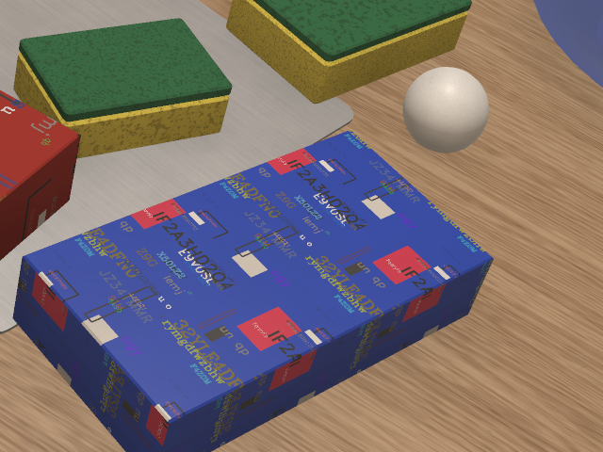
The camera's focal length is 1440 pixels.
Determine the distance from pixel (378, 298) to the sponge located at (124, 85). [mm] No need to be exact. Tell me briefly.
It's about 162 millimeters.
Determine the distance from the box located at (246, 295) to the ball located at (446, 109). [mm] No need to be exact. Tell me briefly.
It's about 181 millimeters.
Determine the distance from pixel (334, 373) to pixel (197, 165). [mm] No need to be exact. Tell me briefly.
It's about 140 millimeters.
